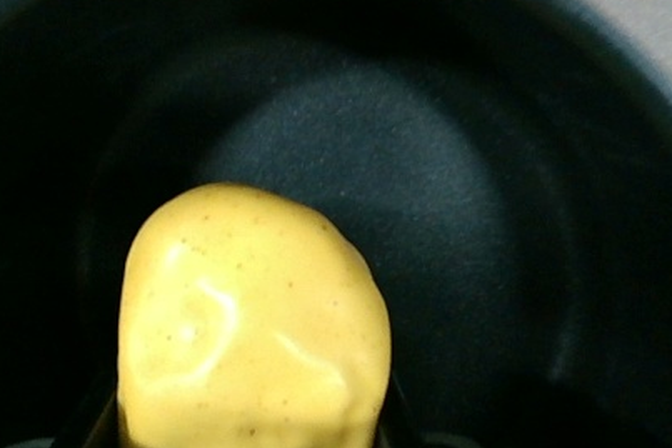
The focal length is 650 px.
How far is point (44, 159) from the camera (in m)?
0.16
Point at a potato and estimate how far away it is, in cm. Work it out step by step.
Position in the image: (254, 320)
Edges: (119, 372), (389, 372)
Size in pixels = 389 - 119 = 270 px
Physical size ≈ 5.5 cm
Distance = focal length * physical size / size in pixels = 650 * 5.5 / 270 = 13.2 cm
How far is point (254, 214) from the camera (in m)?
0.14
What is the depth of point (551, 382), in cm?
17.4
